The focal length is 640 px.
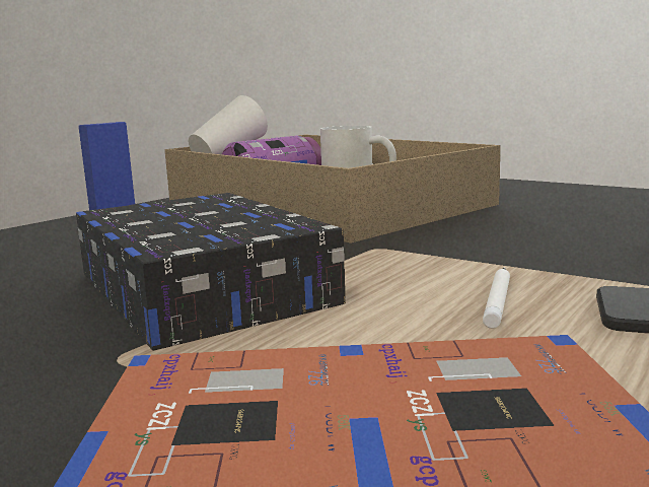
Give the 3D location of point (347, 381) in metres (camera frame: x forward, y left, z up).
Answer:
(0.287, -0.010, -0.062)

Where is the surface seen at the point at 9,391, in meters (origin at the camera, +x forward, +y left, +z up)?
(0.355, 0.174, -0.082)

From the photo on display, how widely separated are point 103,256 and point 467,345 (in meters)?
0.291

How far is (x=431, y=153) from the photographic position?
34.45 inches

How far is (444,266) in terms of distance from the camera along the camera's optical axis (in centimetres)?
55.7

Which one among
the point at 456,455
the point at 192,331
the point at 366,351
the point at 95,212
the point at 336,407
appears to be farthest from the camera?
the point at 95,212

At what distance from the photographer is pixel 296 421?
25.5 centimetres

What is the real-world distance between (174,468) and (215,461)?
0.014 metres

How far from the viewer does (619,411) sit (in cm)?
25.3

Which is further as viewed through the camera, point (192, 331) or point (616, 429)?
point (192, 331)

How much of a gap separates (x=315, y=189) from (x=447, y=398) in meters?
0.429

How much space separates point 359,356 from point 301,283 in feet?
0.465

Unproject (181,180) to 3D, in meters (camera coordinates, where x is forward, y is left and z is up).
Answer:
(0.893, 0.199, 0.088)

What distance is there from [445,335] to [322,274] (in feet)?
0.323

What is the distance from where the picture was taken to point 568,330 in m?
0.409

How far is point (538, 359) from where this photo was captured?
30.2 centimetres

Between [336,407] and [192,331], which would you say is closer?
[336,407]

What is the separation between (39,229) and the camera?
771 millimetres

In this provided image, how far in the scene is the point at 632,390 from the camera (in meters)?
0.329

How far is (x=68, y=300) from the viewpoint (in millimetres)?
505

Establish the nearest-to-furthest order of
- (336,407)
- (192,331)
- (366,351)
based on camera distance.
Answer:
1. (336,407)
2. (366,351)
3. (192,331)

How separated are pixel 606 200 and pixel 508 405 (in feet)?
2.082

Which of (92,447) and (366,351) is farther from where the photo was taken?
(366,351)
